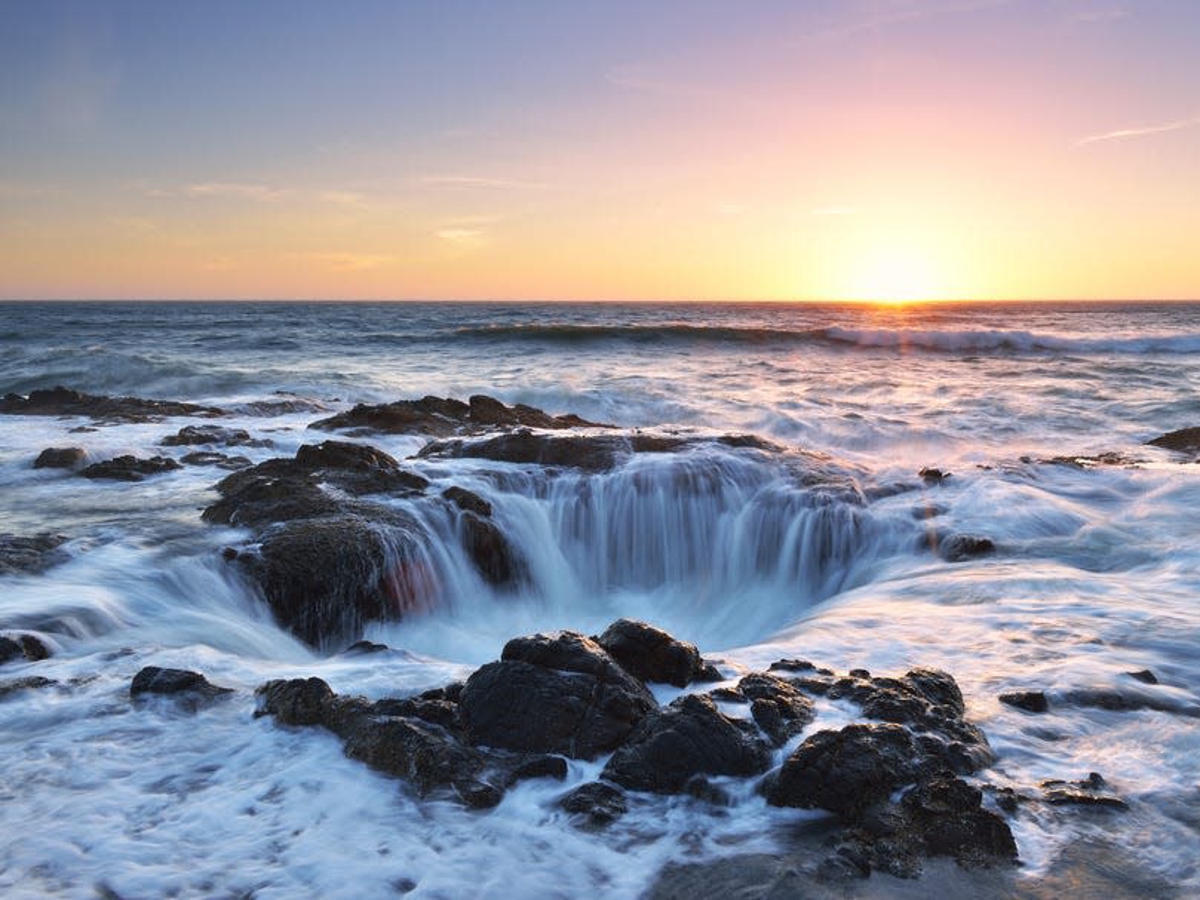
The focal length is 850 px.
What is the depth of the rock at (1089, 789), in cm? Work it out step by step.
Opposite edges: (1043, 797), (1127, 802)
True size ≈ 35.6 cm
Apparent size = sqrt((1127 - 1043)^2 + (802 - 797)^2) = 84 px
Depth = focal length * true size / apparent size = 850 * 35.6 / 84 = 360.2 cm
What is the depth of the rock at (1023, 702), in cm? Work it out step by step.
Opposite edges: (999, 701), (1049, 701)
True size ≈ 26.3 cm
Apparent size = 1049 - 999 = 50 px
Depth = focal length * true size / apparent size = 850 * 26.3 / 50 = 447.1 cm
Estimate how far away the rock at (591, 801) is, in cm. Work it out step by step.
Opposite edges: (556, 803), (627, 803)
True size ≈ 28.5 cm
Apparent size = 627 - 556 = 71 px
Depth = focal length * true size / apparent size = 850 * 28.5 / 71 = 341.2 cm
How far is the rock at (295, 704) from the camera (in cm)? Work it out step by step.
Opposite edges: (256, 697), (336, 697)
True size ≈ 39.3 cm
Apparent size = 336 - 256 = 80 px
Depth = focal length * true size / apparent size = 850 * 39.3 / 80 = 417.6 cm
